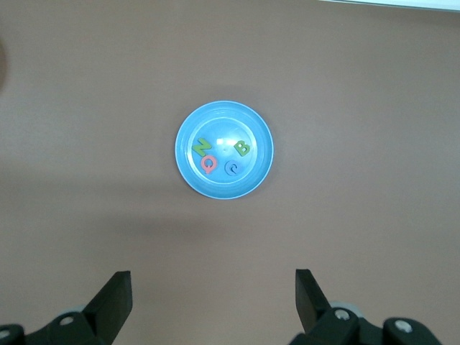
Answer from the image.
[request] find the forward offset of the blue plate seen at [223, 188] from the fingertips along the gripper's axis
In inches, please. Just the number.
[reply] 16.1
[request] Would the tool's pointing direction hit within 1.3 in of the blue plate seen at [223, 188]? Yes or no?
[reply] Yes.
